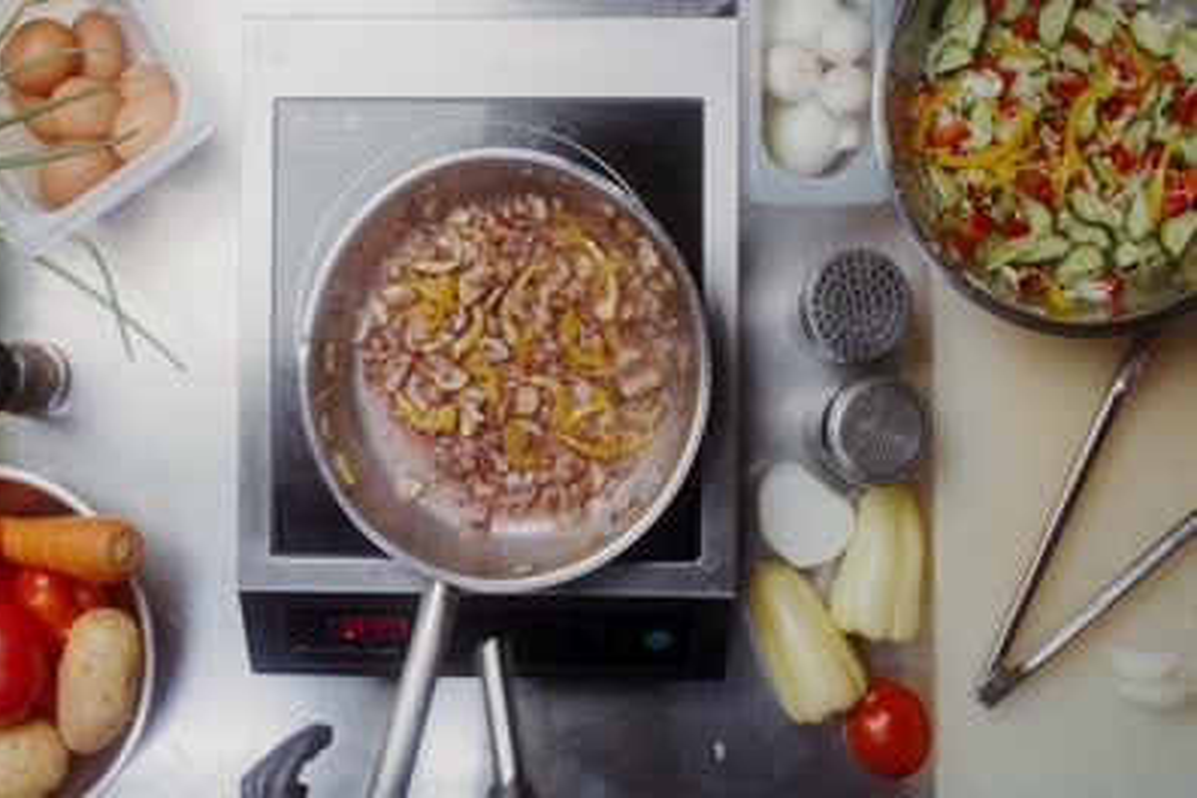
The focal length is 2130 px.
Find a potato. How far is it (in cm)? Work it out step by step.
Location: (98, 678)
Opposite edges: (83, 751), (113, 609)
Size in the image = √((113 - 83)² + (751 - 609)²) = 145 px
Physical size ≈ 8.6 cm
Distance = focal length · physical size / size in the image = 2130 · 8.6 / 145 = 126.3 cm
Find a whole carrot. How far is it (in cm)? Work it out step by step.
Location: (74, 545)
Opposite edges: (1, 536), (140, 554)
Size in the image = √((140 - 1)² + (554 - 536)²) = 140 px
Physical size ≈ 8.3 cm
Distance = focal length · physical size / size in the image = 2130 · 8.3 / 140 = 126.3 cm
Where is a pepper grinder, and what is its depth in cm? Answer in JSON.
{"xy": [7, 376], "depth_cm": 129.6}
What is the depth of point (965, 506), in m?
1.363
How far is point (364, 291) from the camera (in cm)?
130.8
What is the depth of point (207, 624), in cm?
137.2
